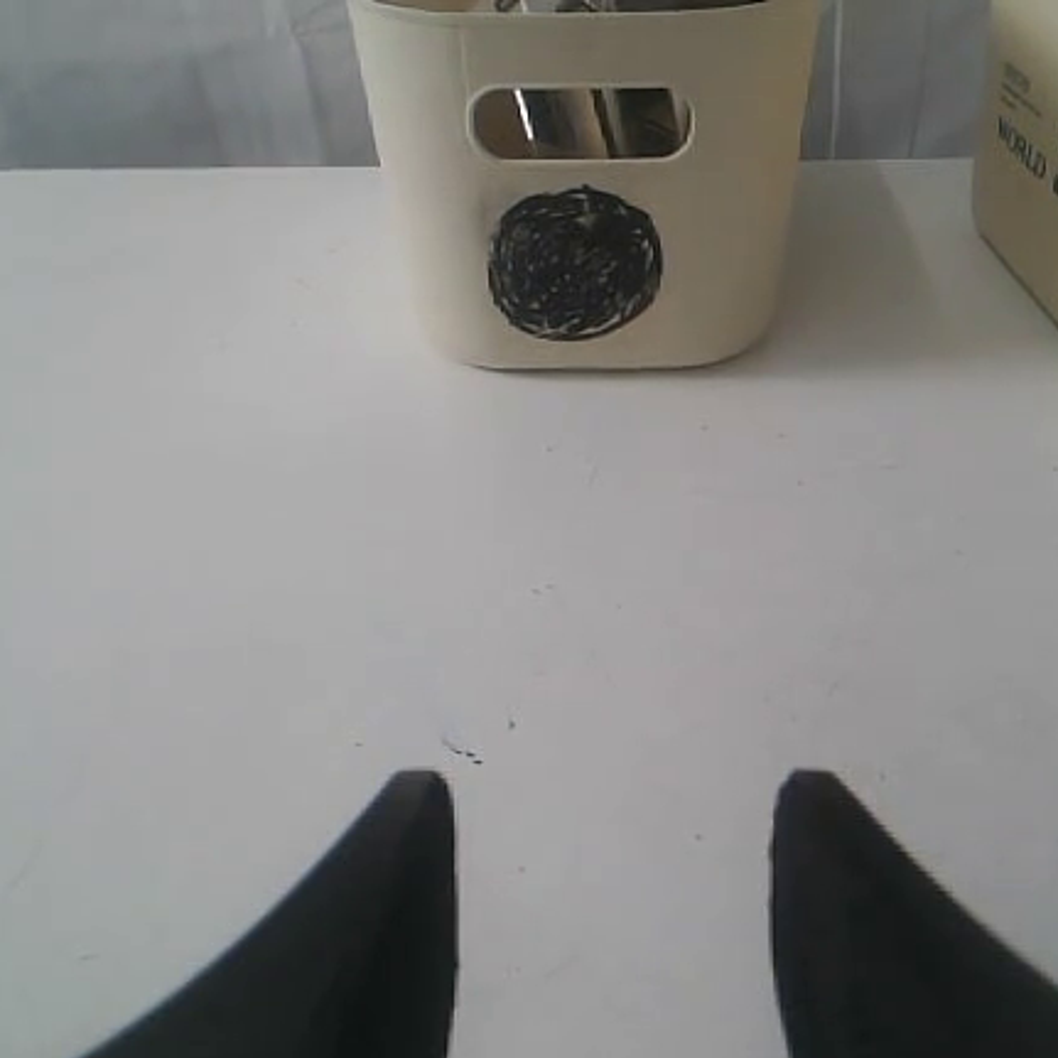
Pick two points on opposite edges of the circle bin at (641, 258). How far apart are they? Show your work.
True size ≈ 15.4 cm
Edges: (389, 184), (794, 184)
Size in pixels = 794 − 389 = 405 px
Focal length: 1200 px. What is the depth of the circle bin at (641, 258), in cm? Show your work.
Distance from the camera = focal length × true size ÷ size in pixels = 1200 × 15.4 ÷ 405 = 45.6 cm
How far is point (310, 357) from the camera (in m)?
0.519
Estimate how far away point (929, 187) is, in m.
0.655
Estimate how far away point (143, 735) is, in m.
0.340
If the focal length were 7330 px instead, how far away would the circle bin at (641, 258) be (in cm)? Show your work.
Distance from the camera = focal length × true size ÷ size in pixels = 7330 × 15.4 ÷ 405 = 278.7 cm
